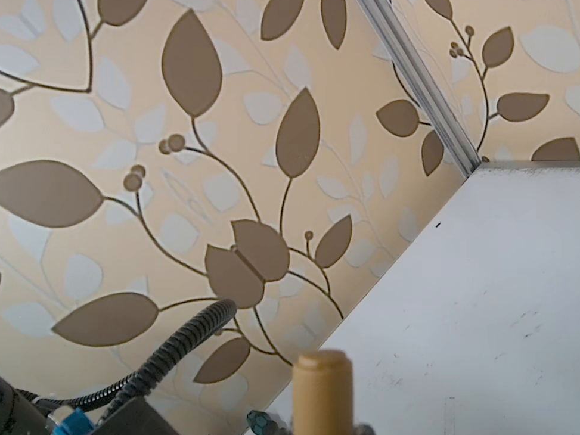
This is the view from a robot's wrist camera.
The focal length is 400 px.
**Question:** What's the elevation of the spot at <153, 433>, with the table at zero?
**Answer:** It's 332 mm up.

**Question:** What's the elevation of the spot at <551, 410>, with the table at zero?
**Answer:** It's 0 mm up.

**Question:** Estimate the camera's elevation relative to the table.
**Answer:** The camera is at 386 mm.

